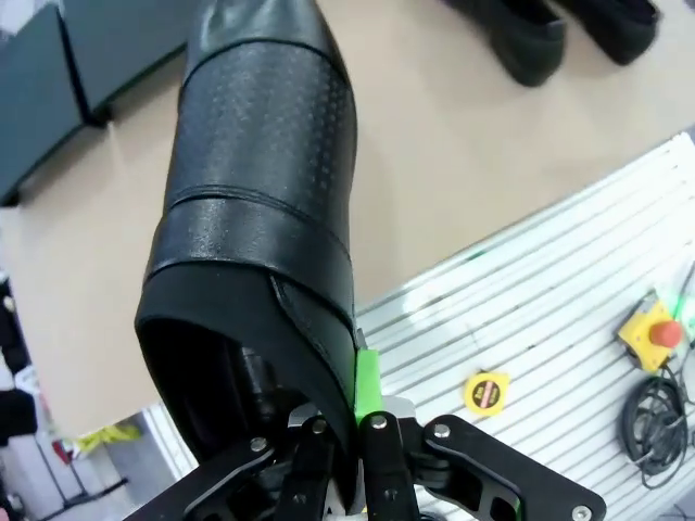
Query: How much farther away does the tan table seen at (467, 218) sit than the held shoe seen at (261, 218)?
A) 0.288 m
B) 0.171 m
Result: A)
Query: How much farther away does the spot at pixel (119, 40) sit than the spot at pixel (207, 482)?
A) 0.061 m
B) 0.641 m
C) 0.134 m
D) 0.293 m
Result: D)
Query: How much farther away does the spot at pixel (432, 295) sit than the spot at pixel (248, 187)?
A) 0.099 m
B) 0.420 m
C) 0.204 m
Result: B)
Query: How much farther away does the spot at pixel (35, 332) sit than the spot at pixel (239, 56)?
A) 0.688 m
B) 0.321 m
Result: B)
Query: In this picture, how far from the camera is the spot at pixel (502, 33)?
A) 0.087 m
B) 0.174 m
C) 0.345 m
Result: C)
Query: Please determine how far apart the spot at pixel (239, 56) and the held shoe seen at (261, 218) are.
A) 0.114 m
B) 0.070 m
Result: B)
